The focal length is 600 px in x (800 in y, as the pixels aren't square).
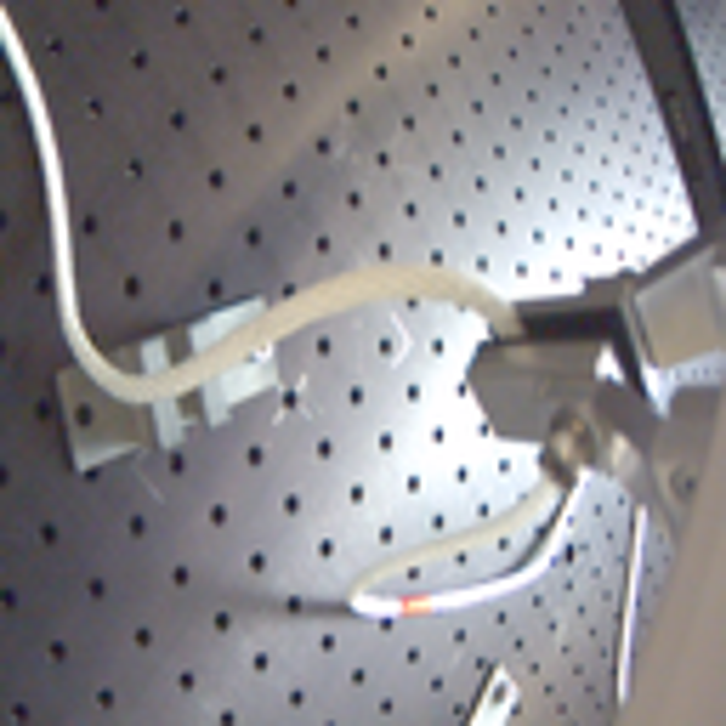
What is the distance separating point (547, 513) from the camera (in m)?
0.37

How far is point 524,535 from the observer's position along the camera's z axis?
358mm

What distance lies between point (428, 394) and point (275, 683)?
13.4 centimetres

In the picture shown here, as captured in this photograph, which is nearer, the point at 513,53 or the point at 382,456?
the point at 382,456

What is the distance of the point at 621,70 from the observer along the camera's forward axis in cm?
43.6

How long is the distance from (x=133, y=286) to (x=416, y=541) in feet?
0.56

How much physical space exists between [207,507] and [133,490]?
3.2 centimetres

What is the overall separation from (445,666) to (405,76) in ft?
0.80

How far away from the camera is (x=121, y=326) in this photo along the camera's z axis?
217mm

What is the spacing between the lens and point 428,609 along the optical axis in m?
0.31

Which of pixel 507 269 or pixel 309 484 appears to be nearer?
pixel 309 484

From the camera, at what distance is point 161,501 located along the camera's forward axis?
227 mm

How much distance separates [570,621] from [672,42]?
0.41m

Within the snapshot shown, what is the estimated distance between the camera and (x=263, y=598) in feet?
0.83

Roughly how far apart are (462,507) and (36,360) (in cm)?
22.4

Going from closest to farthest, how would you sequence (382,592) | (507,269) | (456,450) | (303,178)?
(303,178), (382,592), (456,450), (507,269)

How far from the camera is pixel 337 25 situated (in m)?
0.28

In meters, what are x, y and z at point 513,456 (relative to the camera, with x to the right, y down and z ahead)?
(0.087, 0.040, 0.350)

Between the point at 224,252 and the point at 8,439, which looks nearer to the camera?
the point at 8,439

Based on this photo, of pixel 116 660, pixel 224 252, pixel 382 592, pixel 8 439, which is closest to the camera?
pixel 8 439

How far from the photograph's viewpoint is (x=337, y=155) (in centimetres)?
27.6

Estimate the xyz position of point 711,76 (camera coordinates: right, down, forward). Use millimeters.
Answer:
(340, -217, 500)

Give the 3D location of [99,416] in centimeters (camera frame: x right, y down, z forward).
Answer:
(-10.1, 1.4, 20.9)
